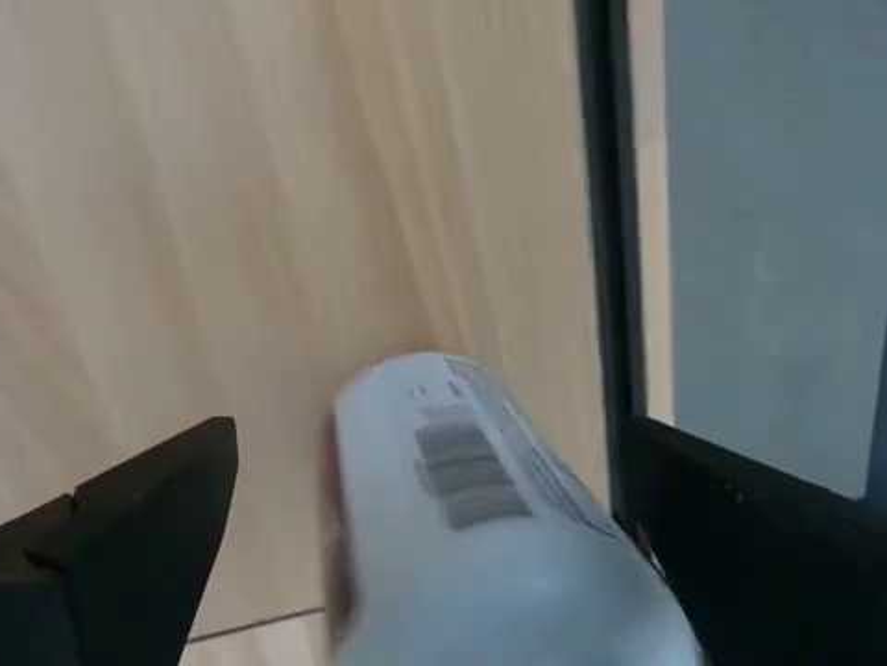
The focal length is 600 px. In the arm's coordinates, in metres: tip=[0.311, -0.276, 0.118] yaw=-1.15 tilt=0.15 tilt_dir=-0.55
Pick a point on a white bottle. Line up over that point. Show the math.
White bottle: pixel (488, 572)
Spot straight below the gripper: (385, 331)
Error right in the picture ≈ 0.004 m
Error up in the picture ≈ -0.015 m
Picture right, in the arm's axes = (cos(yaw), sin(yaw)) = (cos(-1.15), sin(-1.15)) = (0.408, -0.913)
Picture up, in the arm's axes = (-sin(yaw), cos(yaw)) = (0.913, 0.408)
Move = error right × picture right + error up × picture up = 0.004 × (0.408, -0.913) + (-0.015) × (0.913, 0.408) = (-0.012, -0.010) m
Target = tip + move = (0.311, -0.276) + (-0.012, -0.010) = (0.299, -0.286) m
Length of the move = √((-0.012)² + (-0.010)²) = 0.016 m
Lined up to begin with (within 0.02 m)? 0.016 < 0.02, so yes
